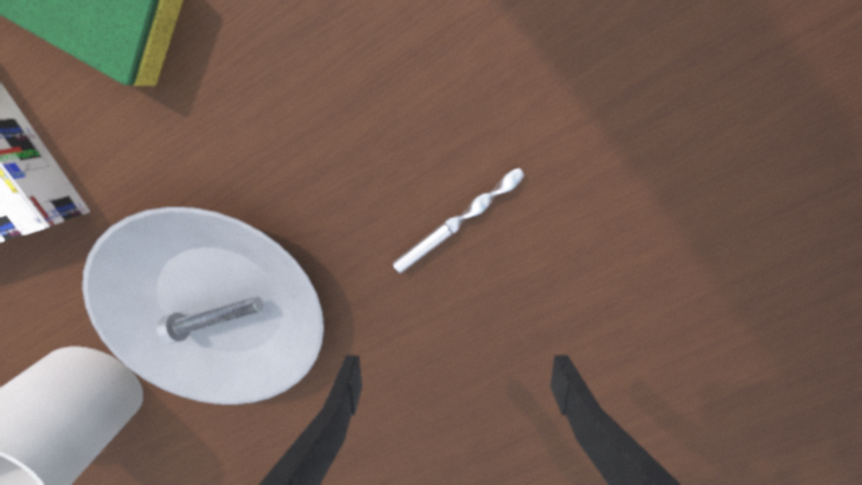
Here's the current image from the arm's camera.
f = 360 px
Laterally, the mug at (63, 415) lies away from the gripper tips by 27.6 centimetres to the left.
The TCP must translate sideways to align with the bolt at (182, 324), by 20.0 centimetres to the left.
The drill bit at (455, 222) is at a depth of 25.8 centimetres.
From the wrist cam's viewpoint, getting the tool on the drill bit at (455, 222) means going up.
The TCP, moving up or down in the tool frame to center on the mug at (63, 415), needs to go 9.6 centimetres down.
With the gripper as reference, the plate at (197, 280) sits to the left.
